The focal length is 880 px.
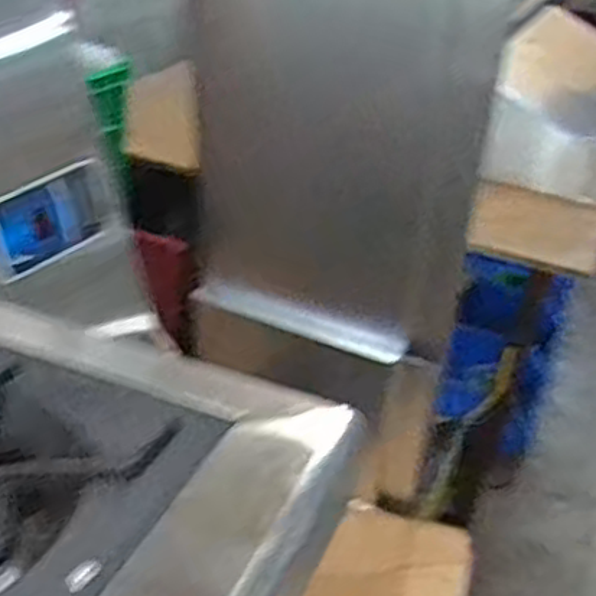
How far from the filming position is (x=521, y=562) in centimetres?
184.9

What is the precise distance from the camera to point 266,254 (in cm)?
105.1

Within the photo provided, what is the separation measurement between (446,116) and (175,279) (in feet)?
2.69

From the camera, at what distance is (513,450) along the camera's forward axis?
2168 millimetres

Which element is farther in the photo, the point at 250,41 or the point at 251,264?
the point at 251,264

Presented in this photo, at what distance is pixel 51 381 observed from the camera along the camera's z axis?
57.0 cm

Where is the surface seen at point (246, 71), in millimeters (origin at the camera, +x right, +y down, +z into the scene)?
(-56, -242, 942)

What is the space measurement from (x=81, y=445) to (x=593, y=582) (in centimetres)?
189.0

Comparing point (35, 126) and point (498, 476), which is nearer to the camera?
point (35, 126)

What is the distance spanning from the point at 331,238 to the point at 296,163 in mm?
96

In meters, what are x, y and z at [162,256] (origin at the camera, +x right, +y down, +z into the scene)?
(-0.249, -0.077, 1.607)

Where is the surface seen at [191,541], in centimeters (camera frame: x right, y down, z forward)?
(-5.6, 12.9, 45.9)

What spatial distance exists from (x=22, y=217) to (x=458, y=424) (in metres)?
1.46

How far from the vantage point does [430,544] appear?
1.21 meters

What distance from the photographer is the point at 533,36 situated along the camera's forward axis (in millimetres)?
2762

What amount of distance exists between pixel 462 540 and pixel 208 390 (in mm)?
720

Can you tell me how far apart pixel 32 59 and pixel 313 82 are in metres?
0.31

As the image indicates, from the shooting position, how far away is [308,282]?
1057 millimetres

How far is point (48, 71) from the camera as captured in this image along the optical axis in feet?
2.43

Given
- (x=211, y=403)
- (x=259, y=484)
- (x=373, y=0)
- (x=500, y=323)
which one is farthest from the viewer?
(x=500, y=323)

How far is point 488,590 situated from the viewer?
1.82m

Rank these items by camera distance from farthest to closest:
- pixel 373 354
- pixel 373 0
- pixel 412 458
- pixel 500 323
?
pixel 500 323 → pixel 412 458 → pixel 373 354 → pixel 373 0

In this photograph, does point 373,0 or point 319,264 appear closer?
point 373,0
